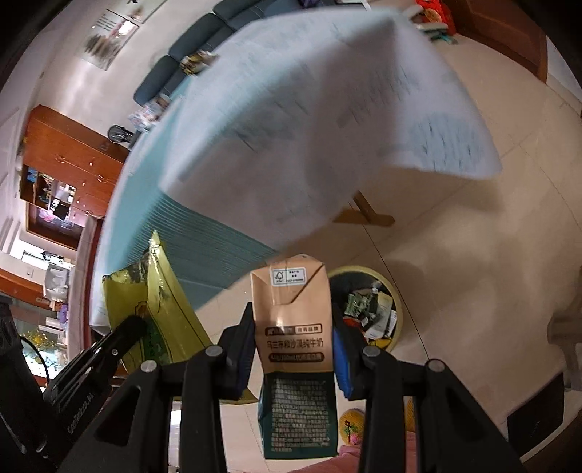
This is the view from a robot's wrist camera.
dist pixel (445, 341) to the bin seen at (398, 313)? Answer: ~11.3 in
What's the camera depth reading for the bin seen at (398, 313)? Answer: ~15.6 in
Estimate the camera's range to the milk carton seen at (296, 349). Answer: ~3.8 in
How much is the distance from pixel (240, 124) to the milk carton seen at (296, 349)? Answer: ~5.7 in
